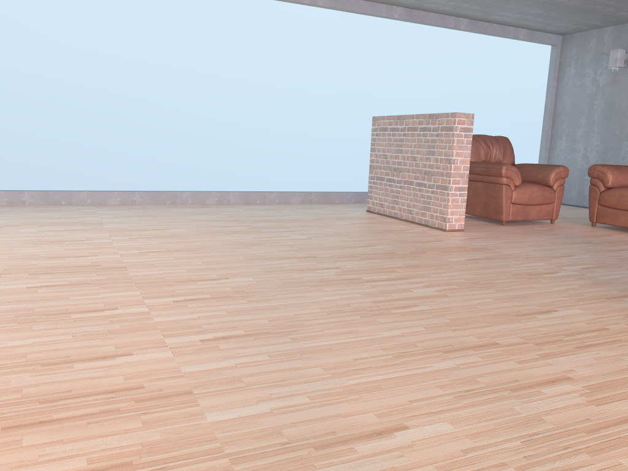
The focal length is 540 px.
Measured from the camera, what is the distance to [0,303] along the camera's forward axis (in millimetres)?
2316

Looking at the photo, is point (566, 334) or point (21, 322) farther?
point (566, 334)

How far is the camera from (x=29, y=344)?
6.17ft

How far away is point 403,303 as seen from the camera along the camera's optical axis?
2.58 m

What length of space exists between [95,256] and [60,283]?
652 millimetres

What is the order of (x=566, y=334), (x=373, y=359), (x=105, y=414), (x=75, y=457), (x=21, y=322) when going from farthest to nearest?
(x=566, y=334)
(x=21, y=322)
(x=373, y=359)
(x=105, y=414)
(x=75, y=457)

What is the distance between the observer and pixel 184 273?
2976 mm

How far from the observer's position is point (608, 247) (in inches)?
176

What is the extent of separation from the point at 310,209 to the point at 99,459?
498 cm

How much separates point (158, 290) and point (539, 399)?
1.75 metres

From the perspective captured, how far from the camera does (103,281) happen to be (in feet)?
8.98

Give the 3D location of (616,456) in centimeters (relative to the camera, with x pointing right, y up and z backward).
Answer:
(75, -55, -135)

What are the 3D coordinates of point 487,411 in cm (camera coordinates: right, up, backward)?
(49, -50, -155)

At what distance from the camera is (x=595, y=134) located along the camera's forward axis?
24.9ft

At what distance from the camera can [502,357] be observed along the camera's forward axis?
1.96 m

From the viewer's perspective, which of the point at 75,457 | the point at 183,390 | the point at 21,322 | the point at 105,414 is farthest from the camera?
the point at 21,322

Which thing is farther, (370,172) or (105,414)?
(370,172)

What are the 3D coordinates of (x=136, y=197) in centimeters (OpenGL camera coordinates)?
(-191, 41, -586)

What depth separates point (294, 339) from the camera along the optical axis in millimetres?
2048

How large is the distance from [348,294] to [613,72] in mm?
6511

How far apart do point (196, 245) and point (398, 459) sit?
8.88 ft

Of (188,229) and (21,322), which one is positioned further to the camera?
(188,229)

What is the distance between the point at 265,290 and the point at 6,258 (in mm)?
1594
